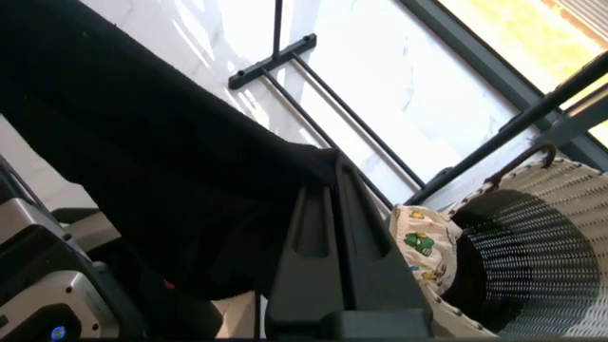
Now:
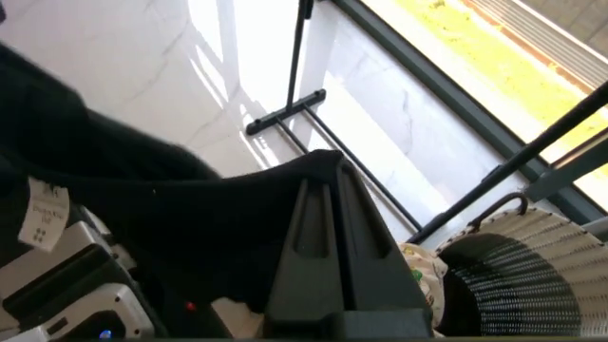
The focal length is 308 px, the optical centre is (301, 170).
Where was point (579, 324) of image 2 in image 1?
[598, 282]
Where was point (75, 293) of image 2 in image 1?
[16, 284]
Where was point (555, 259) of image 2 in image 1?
[575, 215]
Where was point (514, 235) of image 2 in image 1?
[531, 190]
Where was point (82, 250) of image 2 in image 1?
[20, 232]
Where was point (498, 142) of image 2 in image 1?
[507, 87]
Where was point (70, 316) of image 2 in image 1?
[11, 313]
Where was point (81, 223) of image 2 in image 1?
[16, 200]
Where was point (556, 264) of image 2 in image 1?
[575, 220]
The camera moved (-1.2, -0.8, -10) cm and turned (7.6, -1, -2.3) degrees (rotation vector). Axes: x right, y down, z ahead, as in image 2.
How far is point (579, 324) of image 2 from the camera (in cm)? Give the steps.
Same point in image 1: (598, 282)
Lens distortion: too large to triangulate
Depth by eye ≈ 67.6 cm
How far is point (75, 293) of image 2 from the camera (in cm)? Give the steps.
Same point in image 1: (16, 284)
Lens distortion: small
Without the rotation = (16, 284) rotated by (-7.6, 1, 2.3) degrees = (5, 318)
Shift in x = 5 − 75 = -70 px
Pixels from centre = 5 − 301 = -296 px
Depth = (focal length × move right − pixels from centre × move ahead) ÷ shift = (308 × (-1.2) − (-296) × (-10)) ÷ (-70) = (-369.6 − 2960) ÷ (-70) = -3329.6 ÷ (-70) = 47.6 cm
